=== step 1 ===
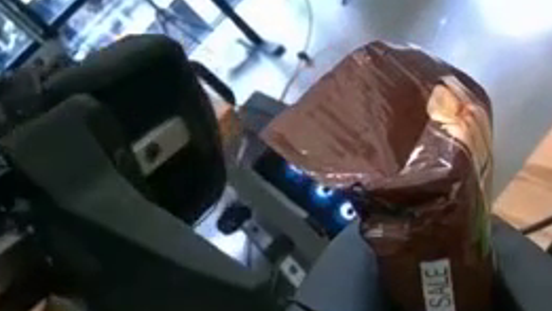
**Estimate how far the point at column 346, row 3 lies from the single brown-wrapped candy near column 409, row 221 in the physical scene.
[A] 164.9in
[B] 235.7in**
A

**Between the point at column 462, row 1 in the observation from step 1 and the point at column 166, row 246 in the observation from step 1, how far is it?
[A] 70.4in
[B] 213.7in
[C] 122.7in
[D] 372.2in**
C

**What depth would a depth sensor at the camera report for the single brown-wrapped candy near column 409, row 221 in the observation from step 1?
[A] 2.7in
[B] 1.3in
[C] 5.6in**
A

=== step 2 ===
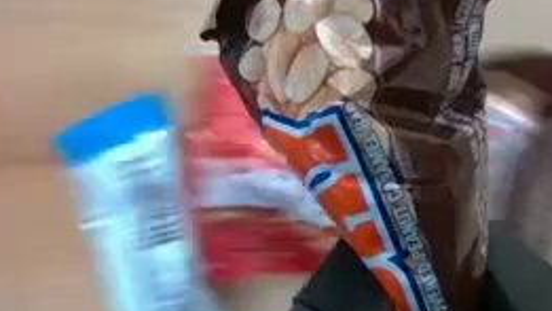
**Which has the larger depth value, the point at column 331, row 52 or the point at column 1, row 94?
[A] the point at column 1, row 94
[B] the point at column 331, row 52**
A

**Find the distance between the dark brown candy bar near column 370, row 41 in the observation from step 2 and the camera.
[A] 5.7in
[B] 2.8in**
B

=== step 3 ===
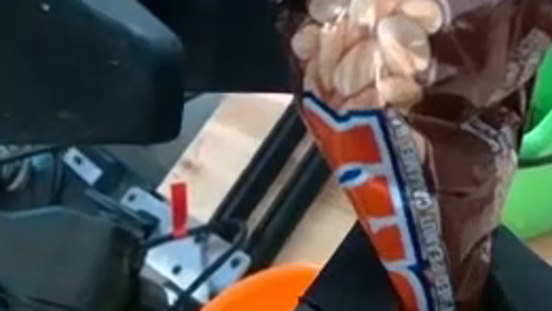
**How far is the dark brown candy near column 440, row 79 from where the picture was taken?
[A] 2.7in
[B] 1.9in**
A

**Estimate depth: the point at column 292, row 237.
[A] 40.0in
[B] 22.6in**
B

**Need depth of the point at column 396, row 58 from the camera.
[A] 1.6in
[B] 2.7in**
B

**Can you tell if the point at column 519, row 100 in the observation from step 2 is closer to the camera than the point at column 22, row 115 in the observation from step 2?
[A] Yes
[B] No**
A

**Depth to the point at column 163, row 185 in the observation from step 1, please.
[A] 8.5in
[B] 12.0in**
A

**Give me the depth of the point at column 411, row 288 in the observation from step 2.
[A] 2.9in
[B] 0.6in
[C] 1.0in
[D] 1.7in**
A

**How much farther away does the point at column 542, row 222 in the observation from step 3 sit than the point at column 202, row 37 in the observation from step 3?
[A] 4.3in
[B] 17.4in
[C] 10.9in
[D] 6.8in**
C

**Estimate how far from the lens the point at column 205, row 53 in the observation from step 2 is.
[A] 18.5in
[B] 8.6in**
B

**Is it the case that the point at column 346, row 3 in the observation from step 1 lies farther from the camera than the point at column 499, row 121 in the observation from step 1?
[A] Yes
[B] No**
A

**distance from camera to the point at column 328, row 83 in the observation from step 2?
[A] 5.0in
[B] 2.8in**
B

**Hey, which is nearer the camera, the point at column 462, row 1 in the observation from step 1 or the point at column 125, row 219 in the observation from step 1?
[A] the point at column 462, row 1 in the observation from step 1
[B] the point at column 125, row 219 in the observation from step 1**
B

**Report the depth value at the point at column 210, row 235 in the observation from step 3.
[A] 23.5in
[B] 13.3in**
A

